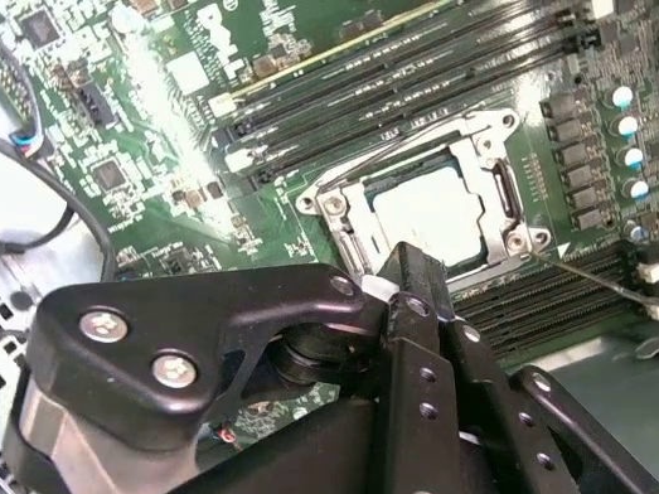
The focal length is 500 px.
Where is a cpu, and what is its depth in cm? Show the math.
Position in the image: (430, 212)
Endpoints: (390, 242), (479, 203)
Size in pixels = sqrt((479 - 390)**2 + (242 - 203)**2) = 97 px
Physical size ~ 4.3 cm
Distance from the camera = focal length * physical size / size in pixels = 500 * 4.3 / 97 = 22.2 cm
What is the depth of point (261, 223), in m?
0.23
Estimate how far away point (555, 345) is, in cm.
26.0
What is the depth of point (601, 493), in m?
0.10
